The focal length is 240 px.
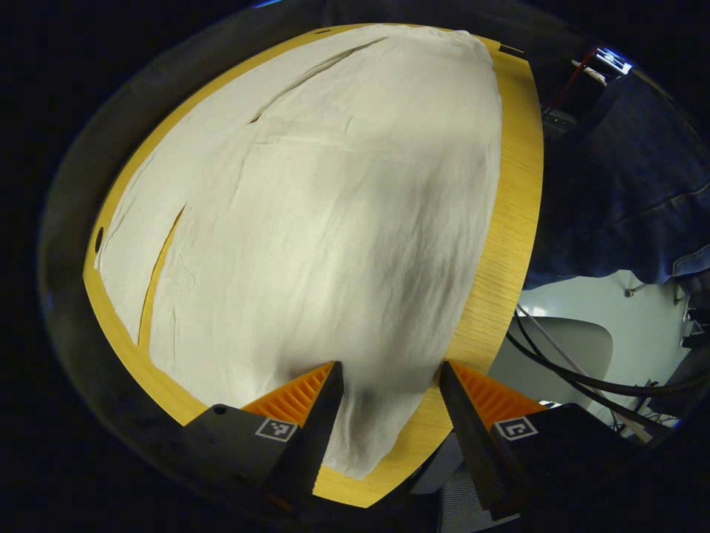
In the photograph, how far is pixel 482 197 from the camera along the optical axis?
0.134 metres

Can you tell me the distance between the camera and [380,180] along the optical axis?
147 mm

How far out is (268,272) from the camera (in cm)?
15.3

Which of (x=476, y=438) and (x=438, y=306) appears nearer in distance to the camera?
(x=476, y=438)

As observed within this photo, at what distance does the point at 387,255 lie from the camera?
0.459ft

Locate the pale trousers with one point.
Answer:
(332,222)

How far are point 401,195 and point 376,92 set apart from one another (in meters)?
0.131

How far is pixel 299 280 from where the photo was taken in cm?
14.8

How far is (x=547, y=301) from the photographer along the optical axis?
1.229ft

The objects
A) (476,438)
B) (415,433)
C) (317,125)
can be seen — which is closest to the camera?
(476,438)

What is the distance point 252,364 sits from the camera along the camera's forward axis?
151mm

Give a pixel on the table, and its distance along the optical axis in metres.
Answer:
(509,244), 0.130 metres

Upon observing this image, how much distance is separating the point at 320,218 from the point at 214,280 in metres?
0.101

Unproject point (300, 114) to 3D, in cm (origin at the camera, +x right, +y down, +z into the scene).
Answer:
(-5.7, -15.9, 17.4)

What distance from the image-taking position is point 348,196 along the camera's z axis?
5.89 inches

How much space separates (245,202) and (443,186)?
0.145 metres

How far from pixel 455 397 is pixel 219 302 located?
175mm

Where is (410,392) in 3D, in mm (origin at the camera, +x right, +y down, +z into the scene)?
(33, 94, 132)
